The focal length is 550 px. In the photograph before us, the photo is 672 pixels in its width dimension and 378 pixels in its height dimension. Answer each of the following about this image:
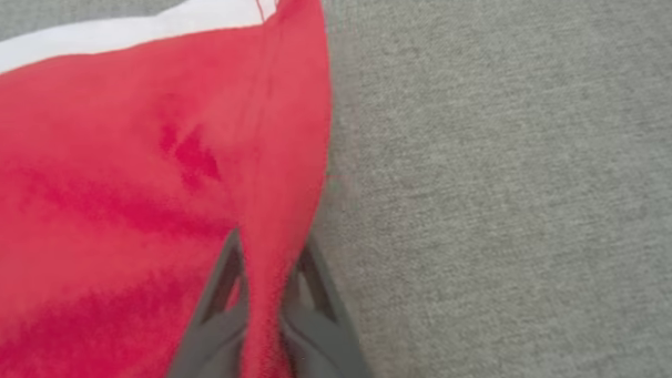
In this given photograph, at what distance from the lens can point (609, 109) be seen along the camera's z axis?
147 mm

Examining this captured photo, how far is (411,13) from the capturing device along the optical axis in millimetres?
171

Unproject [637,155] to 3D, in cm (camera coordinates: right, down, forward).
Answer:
(7.4, -0.8, 13.9)

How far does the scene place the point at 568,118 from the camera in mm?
146

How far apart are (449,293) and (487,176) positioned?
3.3cm

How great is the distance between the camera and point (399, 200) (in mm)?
137

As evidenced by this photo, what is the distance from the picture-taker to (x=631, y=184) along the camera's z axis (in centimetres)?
13.5

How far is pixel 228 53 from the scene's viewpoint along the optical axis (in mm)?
162

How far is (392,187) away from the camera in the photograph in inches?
5.46

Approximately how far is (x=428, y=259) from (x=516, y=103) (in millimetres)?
52

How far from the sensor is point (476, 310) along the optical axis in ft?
0.399

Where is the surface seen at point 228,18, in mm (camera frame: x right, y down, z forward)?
(-34, -54, 173)

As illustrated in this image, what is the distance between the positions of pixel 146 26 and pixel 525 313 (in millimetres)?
143

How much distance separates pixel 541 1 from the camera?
16.9 cm

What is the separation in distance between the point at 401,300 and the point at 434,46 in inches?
3.10

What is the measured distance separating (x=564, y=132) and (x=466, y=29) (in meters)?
0.044

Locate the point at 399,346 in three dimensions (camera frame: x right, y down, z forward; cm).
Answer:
(1.4, 3.5, 11.8)

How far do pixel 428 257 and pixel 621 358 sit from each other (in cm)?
4.5
